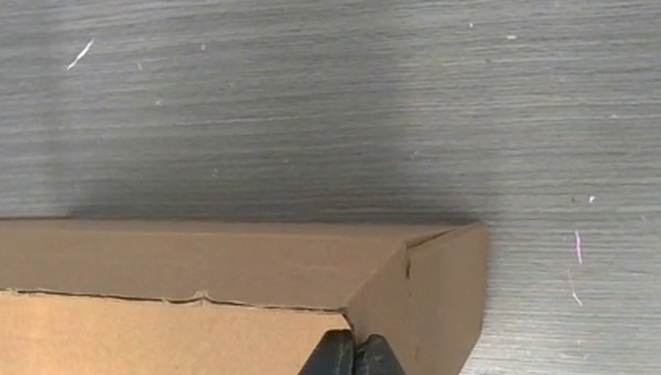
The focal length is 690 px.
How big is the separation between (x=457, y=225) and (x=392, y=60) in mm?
95

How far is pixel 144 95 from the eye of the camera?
1.375ft

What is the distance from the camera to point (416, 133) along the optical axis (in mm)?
367

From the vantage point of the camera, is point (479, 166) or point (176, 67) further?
point (176, 67)

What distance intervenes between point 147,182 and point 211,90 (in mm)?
68

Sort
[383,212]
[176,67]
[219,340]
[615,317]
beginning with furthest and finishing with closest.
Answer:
[176,67]
[383,212]
[615,317]
[219,340]

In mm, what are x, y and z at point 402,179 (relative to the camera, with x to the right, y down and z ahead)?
(39, -4, 369)

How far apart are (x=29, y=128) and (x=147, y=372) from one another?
0.979 ft

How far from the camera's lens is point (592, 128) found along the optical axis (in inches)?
13.36

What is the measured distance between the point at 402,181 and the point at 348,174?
3.0cm

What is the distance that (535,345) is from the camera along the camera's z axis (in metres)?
0.346

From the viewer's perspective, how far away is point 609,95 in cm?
33.7

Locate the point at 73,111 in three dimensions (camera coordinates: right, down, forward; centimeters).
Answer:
(-15.7, -4.5, 43.5)

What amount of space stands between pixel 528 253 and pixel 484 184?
1.68 inches

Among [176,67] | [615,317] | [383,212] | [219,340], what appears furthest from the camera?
[176,67]

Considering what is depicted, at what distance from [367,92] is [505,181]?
0.088 metres

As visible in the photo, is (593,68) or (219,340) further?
(593,68)

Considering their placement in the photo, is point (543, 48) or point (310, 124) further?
point (310, 124)

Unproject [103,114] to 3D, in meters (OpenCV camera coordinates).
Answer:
(-0.137, -0.043, 0.428)

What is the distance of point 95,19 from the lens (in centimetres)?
43.0

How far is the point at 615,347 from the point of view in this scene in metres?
0.334

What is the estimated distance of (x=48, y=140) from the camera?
0.441 metres

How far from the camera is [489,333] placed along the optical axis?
0.354m
